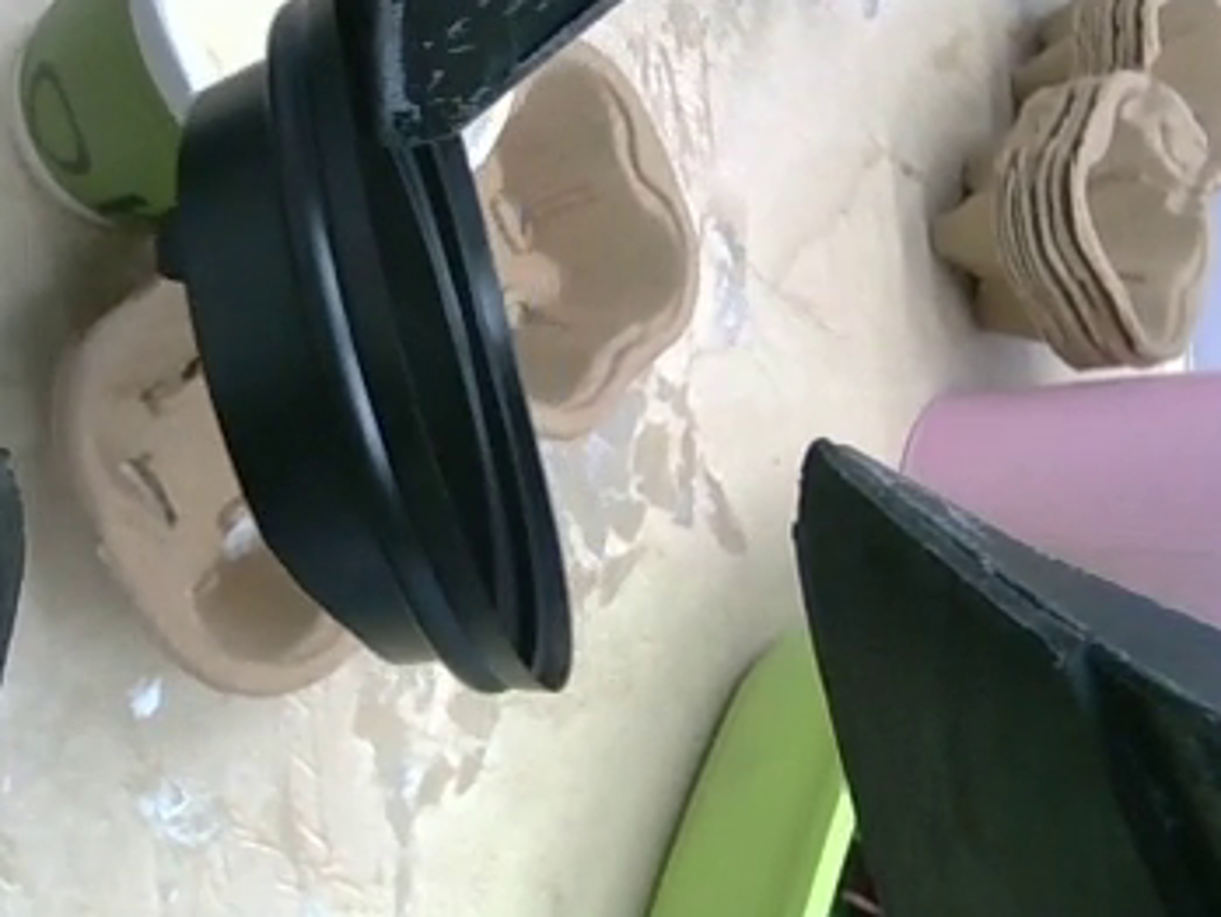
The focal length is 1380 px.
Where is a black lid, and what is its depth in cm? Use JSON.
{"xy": [327, 250], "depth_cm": 19.0}
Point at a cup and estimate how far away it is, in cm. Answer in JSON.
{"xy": [1187, 488], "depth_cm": 45.7}
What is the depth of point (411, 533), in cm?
19.4
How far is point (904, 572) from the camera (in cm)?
11.5
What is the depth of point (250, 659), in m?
0.317
